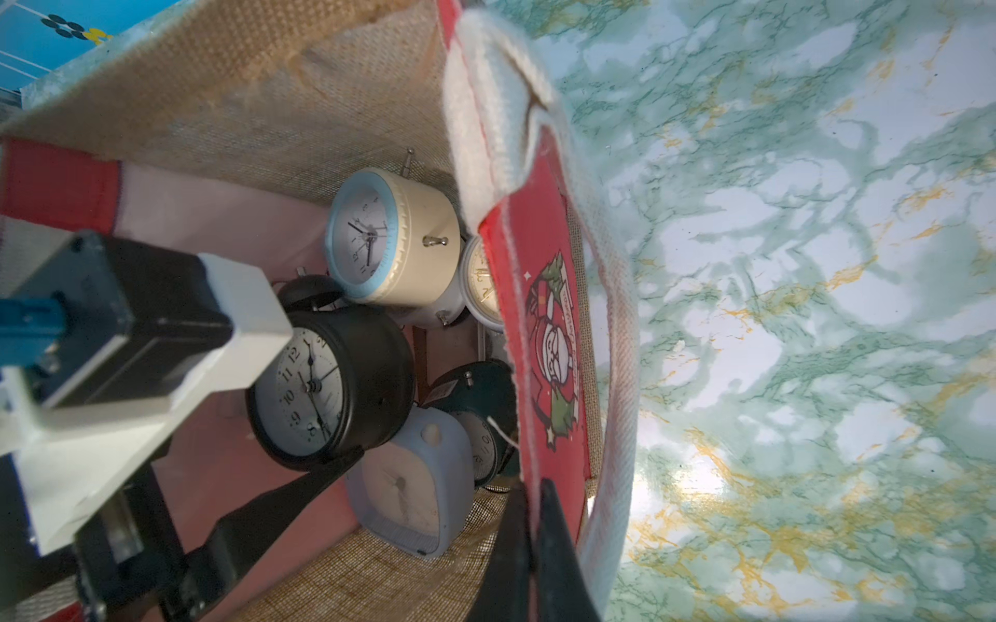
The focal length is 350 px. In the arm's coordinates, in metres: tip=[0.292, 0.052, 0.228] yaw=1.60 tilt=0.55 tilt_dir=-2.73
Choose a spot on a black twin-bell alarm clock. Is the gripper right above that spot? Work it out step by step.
Black twin-bell alarm clock: pixel (333, 387)
Going straight down, the gripper lands at: (568, 379)
Error right in the picture ≈ -0.113 m
Error up in the picture ≈ 0.014 m (as if seen from straight overhead; perspective puts the point's pixel below the landing spot)
Picture right, in the arm's axes = (cos(yaw), sin(yaw)) = (cos(1.60), sin(1.60)) = (-0.029, 1.000)
Picture up, in the arm's axes = (-sin(yaw), cos(yaw)) = (-1.000, -0.029)
Move = error right · picture right + error up · picture up = -0.113 · (-0.029, 1.000) + 0.014 · (-1.000, -0.029) = (-0.011, -0.113) m
Goal = tip + move = (0.292, 0.052) + (-0.011, -0.113) = (0.281, -0.061) m
Distance to move = √((-0.011)² + (-0.113)²) = 0.114 m
Lined up (within 0.02 m)? 0.114 ≥ 0.02, so no
